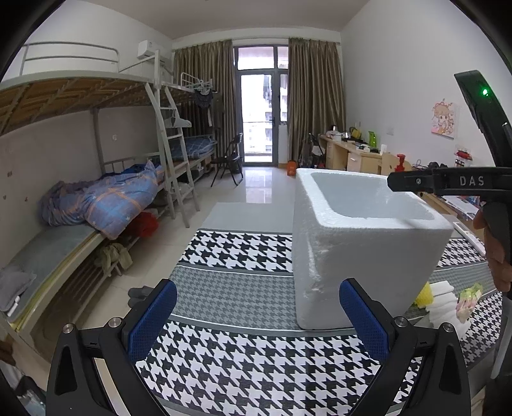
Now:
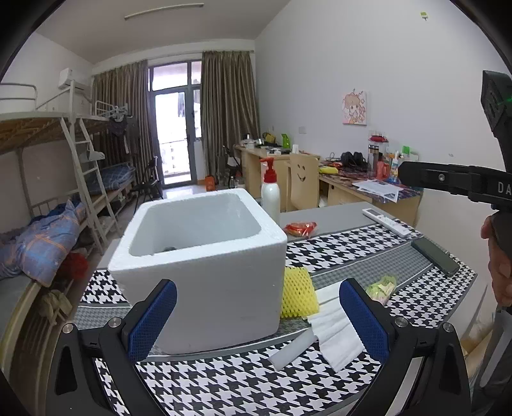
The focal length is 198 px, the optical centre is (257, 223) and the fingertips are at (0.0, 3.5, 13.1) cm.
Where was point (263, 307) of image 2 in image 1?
[404, 287]
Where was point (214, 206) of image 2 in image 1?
[363, 187]
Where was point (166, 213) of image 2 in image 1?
[331, 182]
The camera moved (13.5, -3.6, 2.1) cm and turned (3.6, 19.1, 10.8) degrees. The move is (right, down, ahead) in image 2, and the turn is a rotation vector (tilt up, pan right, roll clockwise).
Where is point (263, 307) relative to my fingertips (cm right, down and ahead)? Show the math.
Match in image 1: (404, 287)
Lens distortion: too large to triangulate
Depth by eye ≈ 21.2 cm
Right of the camera ≈ 0.6 cm
Down from the camera ≈ 9.7 cm
Offset = (right, down, depth) - fingertips = (0.6, 9.7, 21.2) - (0.0, 3.5, 13.1) = (0.6, 6.2, 8.1) cm
Would closing now pinch that exact spot? no
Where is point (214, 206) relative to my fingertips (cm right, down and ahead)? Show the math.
Match in image 1: (363, 187)
Lens distortion: too large to triangulate
Depth by eye ≈ 31.2 cm
Right of the camera ≈ -7.0 cm
Down from the camera ≈ -2.7 cm
Offset = (right, down, depth) - fingertips = (-7.0, -2.7, 31.2) - (0.0, 3.5, 13.1) = (-7.0, -6.2, 18.1) cm
Would closing now pinch that exact spot? no
